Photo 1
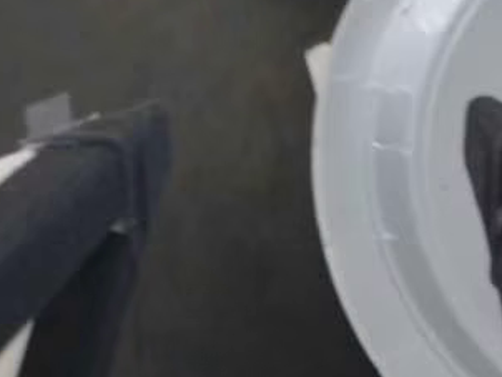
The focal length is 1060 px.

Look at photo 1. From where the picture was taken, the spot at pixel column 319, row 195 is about three hundred thirty-three millimetres away.
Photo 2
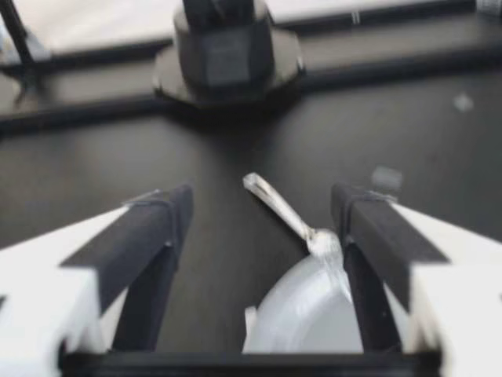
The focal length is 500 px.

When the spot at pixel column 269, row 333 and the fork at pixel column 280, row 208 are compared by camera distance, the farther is the fork at pixel column 280, row 208.
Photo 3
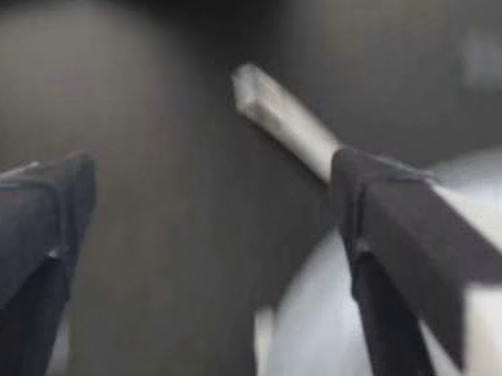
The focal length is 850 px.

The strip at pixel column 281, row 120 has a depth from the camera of four hundred ninety-six millimetres.
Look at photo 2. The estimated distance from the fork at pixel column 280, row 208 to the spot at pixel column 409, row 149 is one hundred sixty-four millimetres.
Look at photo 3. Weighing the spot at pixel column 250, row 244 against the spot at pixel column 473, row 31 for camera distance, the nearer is the spot at pixel column 250, row 244.
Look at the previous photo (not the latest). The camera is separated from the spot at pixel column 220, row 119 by six hundred twenty-four millimetres.
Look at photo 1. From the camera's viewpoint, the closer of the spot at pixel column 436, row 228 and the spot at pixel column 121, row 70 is the spot at pixel column 436, row 228.
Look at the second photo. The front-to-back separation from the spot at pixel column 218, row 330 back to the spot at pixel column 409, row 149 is one hundred forty-three millimetres.
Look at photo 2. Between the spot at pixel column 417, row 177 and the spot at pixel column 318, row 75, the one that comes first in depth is the spot at pixel column 417, row 177.
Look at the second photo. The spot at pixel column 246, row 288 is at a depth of four hundred twenty-three millimetres.
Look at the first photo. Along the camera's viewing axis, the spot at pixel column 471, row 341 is three hundred six millimetres out.
